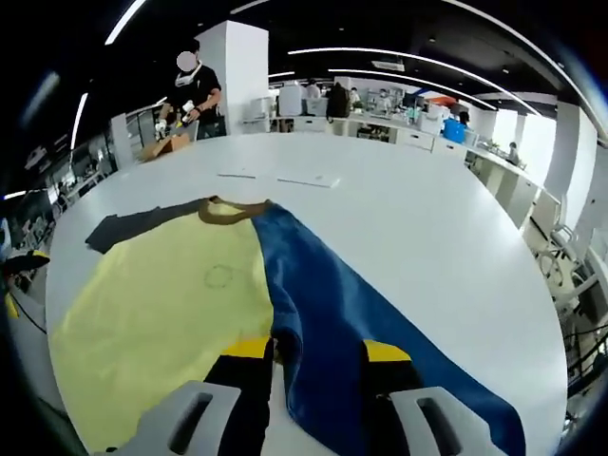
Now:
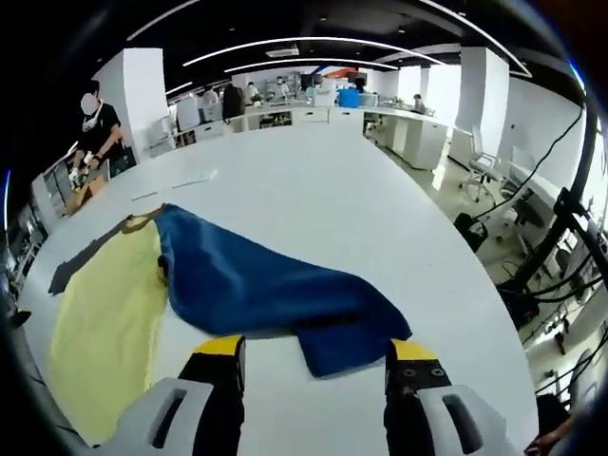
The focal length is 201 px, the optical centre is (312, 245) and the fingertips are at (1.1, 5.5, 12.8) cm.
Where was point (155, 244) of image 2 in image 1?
[256, 267]
